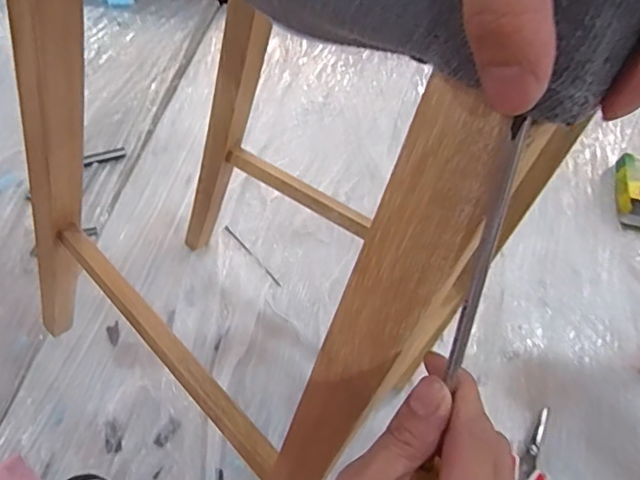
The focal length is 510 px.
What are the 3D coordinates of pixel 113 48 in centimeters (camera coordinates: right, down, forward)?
(-47.9, -44.4, 115.4)

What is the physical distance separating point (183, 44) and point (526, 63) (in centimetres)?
116.8

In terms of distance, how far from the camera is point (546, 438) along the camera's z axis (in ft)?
2.610

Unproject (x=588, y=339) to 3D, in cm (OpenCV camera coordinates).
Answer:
(43.5, 16.3, 87.7)

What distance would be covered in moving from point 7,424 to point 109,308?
0.227 meters

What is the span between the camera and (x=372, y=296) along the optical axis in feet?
0.851

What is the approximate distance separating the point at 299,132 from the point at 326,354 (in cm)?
82.0

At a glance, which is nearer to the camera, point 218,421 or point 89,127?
point 218,421

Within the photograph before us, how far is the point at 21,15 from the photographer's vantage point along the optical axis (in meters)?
0.388

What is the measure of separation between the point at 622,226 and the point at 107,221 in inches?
37.77

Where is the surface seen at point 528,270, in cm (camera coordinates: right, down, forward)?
(36.5, 5.4, 93.8)

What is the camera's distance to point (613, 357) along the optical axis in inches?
34.10

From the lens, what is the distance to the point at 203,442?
0.751 metres

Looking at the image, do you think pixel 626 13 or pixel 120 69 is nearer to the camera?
pixel 626 13

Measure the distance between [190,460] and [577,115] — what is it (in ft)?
2.402

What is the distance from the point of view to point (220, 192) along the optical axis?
0.807 meters

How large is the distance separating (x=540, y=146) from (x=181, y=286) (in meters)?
0.768

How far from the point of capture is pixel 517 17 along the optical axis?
0.467ft

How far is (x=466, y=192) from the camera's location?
0.674 ft

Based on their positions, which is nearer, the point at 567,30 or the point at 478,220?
the point at 567,30

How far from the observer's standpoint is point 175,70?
1142mm

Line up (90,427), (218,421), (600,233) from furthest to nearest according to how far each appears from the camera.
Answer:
(600,233)
(90,427)
(218,421)

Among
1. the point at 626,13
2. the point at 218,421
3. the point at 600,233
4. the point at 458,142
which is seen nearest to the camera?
the point at 626,13
